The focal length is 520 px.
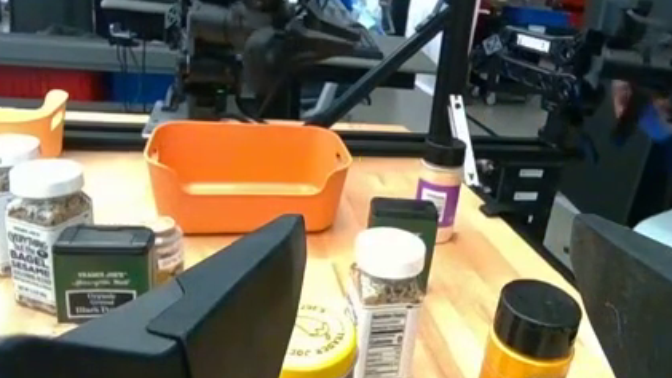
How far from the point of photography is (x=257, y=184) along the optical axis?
66.3 cm

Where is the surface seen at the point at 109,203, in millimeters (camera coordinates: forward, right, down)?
(584, -242, 14)

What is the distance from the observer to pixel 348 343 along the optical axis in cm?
24.5

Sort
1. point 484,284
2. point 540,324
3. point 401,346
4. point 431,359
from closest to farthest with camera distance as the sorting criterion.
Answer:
point 540,324 < point 401,346 < point 431,359 < point 484,284

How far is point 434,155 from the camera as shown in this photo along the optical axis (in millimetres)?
536

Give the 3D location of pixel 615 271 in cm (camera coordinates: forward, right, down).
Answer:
(8.7, 4.9, 1.5)

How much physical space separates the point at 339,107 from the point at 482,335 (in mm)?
478

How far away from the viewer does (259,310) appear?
3.24 inches

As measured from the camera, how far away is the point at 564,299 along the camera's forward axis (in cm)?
27.9

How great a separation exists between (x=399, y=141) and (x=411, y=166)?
107 millimetres

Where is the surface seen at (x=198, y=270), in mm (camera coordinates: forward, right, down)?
(82, -20, 12)

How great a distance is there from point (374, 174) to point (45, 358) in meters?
0.693

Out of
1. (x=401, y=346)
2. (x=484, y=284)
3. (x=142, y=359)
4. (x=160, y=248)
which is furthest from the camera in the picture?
(x=484, y=284)

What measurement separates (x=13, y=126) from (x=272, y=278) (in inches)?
23.78

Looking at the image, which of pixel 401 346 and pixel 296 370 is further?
pixel 401 346

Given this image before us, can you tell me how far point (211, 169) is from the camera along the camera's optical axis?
2.119 ft

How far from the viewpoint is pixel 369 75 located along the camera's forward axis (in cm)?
80.2

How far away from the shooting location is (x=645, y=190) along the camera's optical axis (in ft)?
6.342

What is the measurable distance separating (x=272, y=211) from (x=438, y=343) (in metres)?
0.214

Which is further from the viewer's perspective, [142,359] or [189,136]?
[189,136]

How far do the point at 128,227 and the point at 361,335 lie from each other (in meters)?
0.177

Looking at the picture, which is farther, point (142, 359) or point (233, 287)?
point (233, 287)

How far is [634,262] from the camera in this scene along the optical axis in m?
0.080
